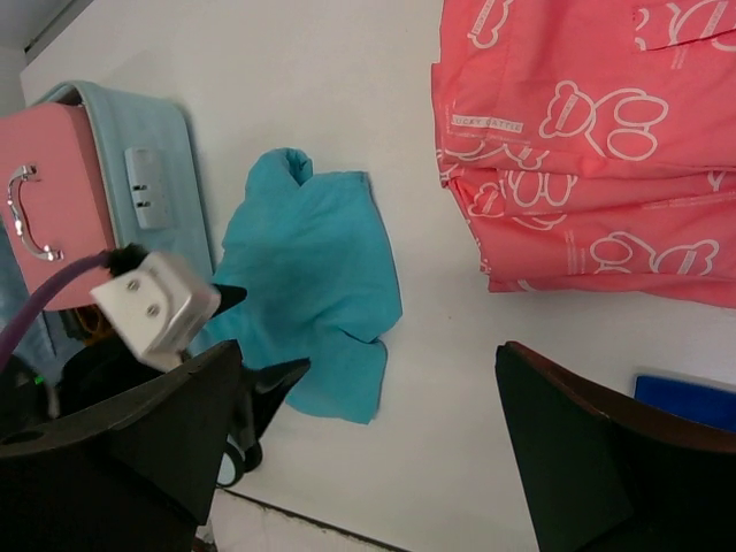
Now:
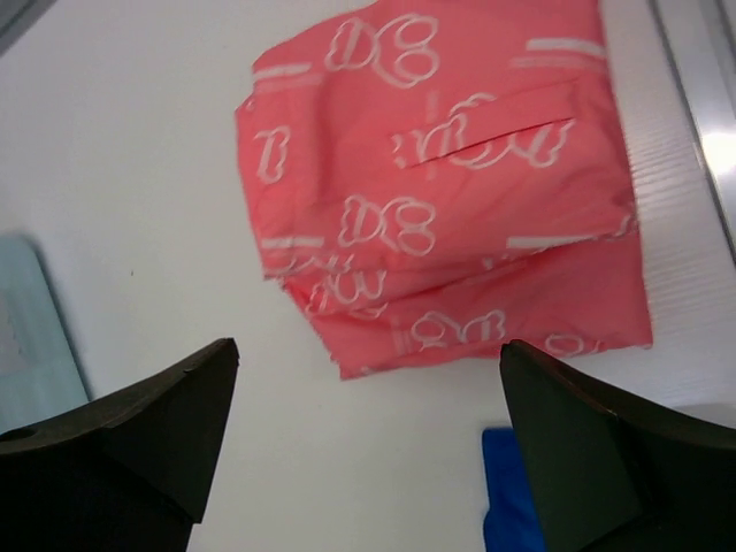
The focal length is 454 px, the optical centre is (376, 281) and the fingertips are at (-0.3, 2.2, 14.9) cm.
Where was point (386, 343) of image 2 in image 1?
[557, 258]
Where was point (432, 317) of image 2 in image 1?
[620, 238]
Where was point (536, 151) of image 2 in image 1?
out of view
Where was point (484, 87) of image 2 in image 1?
out of view
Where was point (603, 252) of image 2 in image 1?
out of view
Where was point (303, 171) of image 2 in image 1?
[521, 40]
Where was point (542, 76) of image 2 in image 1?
out of view
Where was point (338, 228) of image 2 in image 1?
[542, 115]
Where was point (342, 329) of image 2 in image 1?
[504, 236]
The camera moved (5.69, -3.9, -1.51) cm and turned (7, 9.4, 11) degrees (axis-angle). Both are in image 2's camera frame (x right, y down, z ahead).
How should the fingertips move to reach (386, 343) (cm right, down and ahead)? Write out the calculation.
Match in image 1: (557, 258)
Lens distortion: small
Without the rotation = (557, 258) rotated by (-7, -9.4, -11) degrees = (473, 288)
Shift in x = 473 - 386 = 87 px
Pixels from centre = 473 - 376 = 97 px
Depth = (focal length * move right - pixels from centre * move ahead) / shift = (454 * 5.69 - 97 * (-1.51)) / 87 = (2583.26 - (-146.47)) / 87 = 2729.73 / 87 = 31.4 cm
Right of the camera = (x - centre x) * depth / focal length = (386 - 376) * 31.4 / 454 = 0.7 cm
Down from the camera = (y - centre y) * depth / focal length = (343 - 281) * 31.4 / 454 = 4.3 cm
Offset = (right, down, depth) - fingertips = (0.7, 4.3, 31.4) - (-0.3, 2.2, 14.9) = (1.0, 2.1, 16.5) cm
Between the fingers? no
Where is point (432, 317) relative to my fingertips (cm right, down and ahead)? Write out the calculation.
Match in image 1: (620, 238)
Lens distortion: small
Without the rotation = (620, 238) rotated by (-7, -9.4, -11) degrees = (523, 259)
Shift in x = 523 - 432 = 91 px
Pixels from centre = 523 - 376 = 147 px
Depth = (focal length * move right - pixels from centre * move ahead) / shift = (454 * 5.69 - 147 * (-1.51)) / 91 = (2583.26 - (-221.97)) / 91 = 2805.23 / 91 = 30.8 cm
Right of the camera = (x - centre x) * depth / focal length = (432 - 376) * 30.8 / 454 = 3.8 cm
Down from the camera = (y - centre y) * depth / focal length = (317 - 281) * 30.8 / 454 = 2.4 cm
Offset = (right, down, depth) - fingertips = (3.8, 2.4, 30.8) - (-0.3, 2.2, 14.9) = (4.1, 0.2, 15.9) cm
Between the fingers? no
